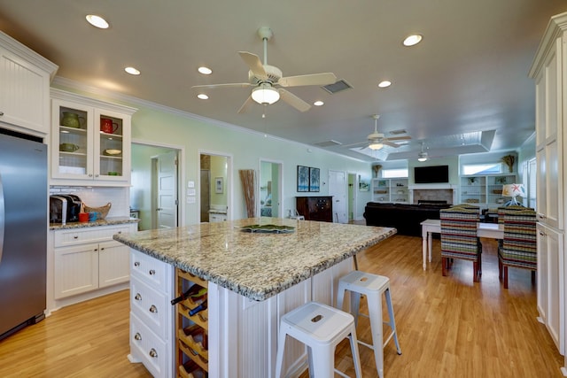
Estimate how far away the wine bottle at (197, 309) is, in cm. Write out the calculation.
Edge pixels: (189, 315), (207, 303)
True size ≈ 11.2 cm
Size in the image = sqrt((207 - 189)^2 + (315 - 303)^2) = 22 px
Focal length ≈ 240 px
Depth = focal length * true size / size in the image = 240 * 11.2 / 22 = 122.2 cm
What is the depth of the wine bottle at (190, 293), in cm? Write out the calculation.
Edge pixels: (170, 301), (207, 290)
True size ≈ 21.2 cm
Size in the image = sqrt((207 - 170)^2 + (301 - 290)^2) = 39 px
Depth = focal length * true size / size in the image = 240 * 21.2 / 39 = 130.5 cm
